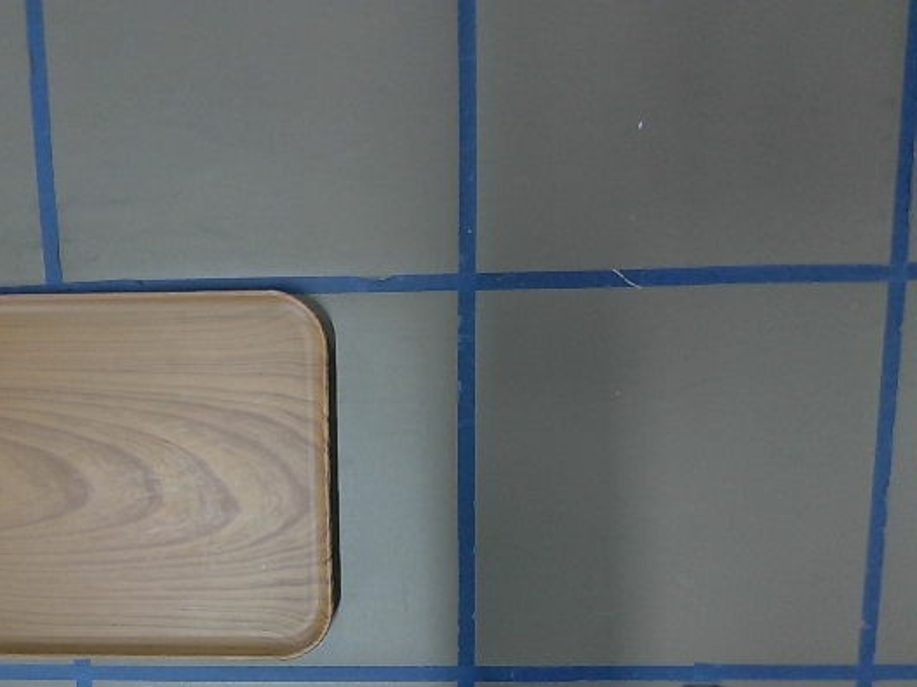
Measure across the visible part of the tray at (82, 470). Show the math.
True span ≈ 22.4 cm
Opposite edges: (71, 296), (75, 655)
Apparent span = sqrt((75 - 71)^2 + (655 - 296)^2) = 359 px
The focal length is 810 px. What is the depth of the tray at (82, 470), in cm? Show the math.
Depth = focal length * true span / apparent span = 810 * 22.4 / 359 = 50.5 cm
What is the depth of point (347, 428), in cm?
48.2
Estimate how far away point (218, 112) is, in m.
0.458
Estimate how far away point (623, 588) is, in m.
0.489
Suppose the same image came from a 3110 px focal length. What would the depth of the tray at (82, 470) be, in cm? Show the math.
Depth = focal length * true span / apparent span = 3110 * 22.4 / 359 = 194.1 cm
